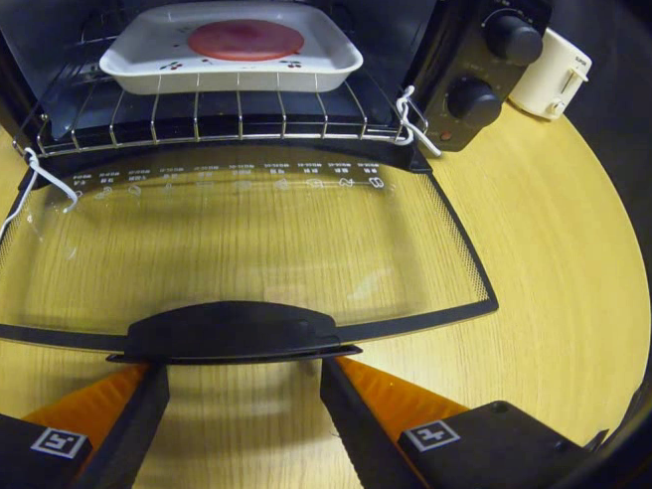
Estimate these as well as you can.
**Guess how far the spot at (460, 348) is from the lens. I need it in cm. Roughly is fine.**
Roughly 18 centimetres.

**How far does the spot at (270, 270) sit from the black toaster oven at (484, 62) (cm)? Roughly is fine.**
Around 20 centimetres, point to point.

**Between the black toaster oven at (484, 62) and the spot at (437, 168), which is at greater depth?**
The farther one is the spot at (437, 168).

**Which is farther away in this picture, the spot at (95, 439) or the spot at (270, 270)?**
The spot at (270, 270) is deeper.

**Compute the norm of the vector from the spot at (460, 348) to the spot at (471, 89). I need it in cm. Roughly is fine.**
roughly 18 centimetres

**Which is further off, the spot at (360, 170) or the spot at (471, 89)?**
The farther one is the spot at (360, 170).

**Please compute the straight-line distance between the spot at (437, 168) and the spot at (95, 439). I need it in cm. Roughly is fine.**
Around 27 centimetres, point to point.

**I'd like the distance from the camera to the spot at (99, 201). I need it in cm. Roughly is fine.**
16 centimetres, roughly.

